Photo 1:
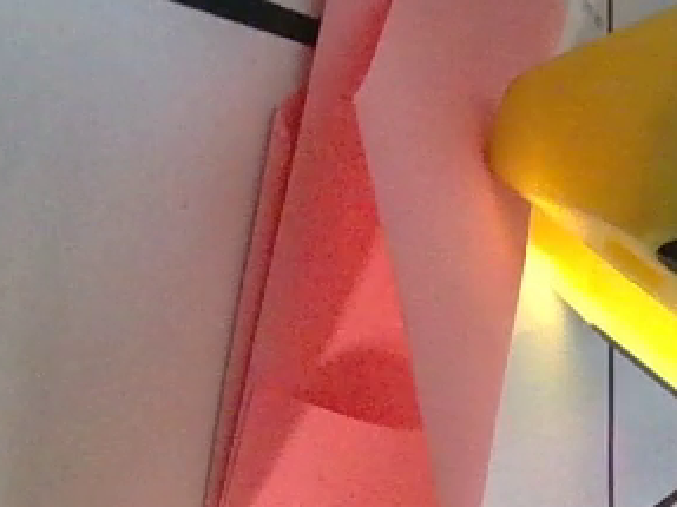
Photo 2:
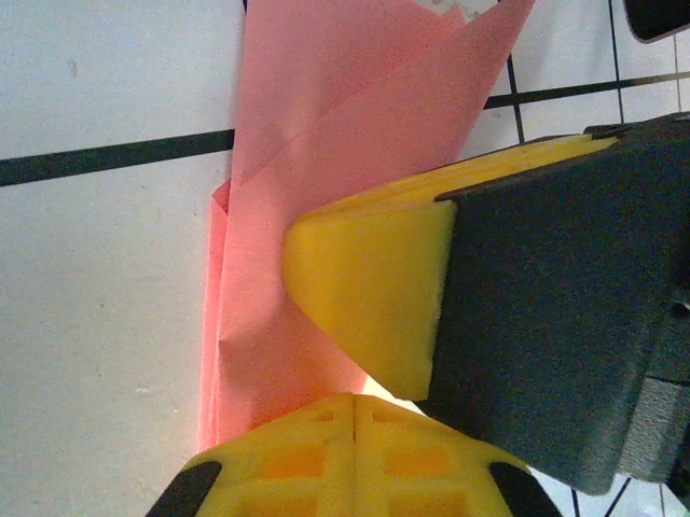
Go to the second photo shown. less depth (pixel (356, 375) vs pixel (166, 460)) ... Pixel (166, 460)
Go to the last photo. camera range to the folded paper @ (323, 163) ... 9.7cm
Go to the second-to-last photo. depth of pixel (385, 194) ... 12.4cm
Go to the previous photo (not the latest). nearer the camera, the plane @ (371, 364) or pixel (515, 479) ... The plane @ (371, 364)
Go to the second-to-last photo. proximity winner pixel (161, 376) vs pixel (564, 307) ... Pixel (161, 376)
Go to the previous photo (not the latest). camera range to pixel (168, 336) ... 10.5cm
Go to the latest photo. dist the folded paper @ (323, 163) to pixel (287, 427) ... 5.6cm
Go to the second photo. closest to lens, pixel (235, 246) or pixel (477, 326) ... Pixel (477, 326)
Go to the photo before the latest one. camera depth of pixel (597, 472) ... 21.6cm
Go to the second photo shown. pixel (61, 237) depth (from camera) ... 6.9cm
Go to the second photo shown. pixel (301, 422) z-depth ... 7.7cm
